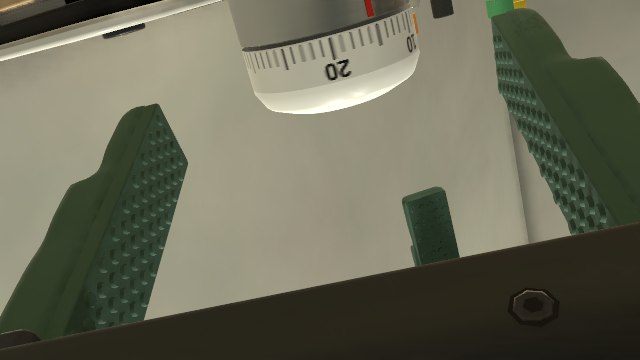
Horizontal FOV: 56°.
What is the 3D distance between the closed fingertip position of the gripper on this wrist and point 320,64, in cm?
4.1

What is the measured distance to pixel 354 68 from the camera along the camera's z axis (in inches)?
7.49

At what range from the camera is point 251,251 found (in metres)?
0.68

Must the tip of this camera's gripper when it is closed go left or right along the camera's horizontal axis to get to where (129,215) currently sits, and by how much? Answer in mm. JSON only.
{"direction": "left", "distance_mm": 41}

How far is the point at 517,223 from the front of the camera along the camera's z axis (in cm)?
169.0

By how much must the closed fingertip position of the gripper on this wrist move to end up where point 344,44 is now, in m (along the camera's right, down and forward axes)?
(0.006, -0.021, 0.036)

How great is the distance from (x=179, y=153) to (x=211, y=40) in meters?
0.51

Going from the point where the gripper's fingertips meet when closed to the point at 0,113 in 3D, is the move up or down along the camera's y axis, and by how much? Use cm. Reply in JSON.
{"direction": "up", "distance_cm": 2.7}

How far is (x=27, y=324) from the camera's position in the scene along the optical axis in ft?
0.32

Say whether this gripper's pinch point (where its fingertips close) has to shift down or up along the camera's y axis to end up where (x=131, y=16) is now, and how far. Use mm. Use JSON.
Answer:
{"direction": "up", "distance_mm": 39}

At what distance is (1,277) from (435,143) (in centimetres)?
88.6

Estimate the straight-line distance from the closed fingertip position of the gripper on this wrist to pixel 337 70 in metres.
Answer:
0.04

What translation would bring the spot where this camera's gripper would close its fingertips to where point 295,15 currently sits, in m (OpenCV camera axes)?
(-0.009, -0.029, 0.034)

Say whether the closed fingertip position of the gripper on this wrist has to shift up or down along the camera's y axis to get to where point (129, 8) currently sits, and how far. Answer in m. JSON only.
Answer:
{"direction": "up", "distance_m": 0.047}

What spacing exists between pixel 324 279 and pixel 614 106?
2.384 ft

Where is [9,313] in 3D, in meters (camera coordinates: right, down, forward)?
(-0.052, 0.022, 0.100)

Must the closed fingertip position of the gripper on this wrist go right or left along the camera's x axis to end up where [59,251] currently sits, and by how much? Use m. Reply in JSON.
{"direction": "left", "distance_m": 0.050}

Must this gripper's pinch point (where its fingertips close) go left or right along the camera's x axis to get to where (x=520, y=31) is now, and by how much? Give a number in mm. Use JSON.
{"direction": "right", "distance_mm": 41}

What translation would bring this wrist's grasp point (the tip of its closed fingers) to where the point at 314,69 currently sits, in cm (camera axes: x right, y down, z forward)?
(-0.4, -1.4, 3.9)

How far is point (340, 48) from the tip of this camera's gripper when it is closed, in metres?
0.04
